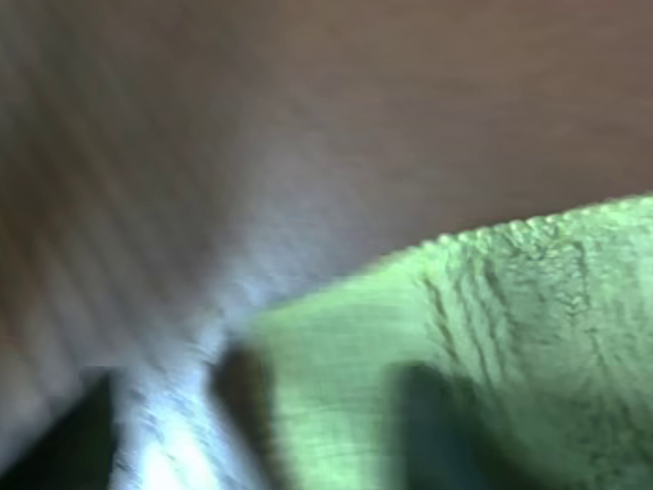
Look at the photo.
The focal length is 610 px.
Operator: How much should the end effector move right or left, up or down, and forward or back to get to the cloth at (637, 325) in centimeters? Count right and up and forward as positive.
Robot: +5.4, +1.9, -0.3
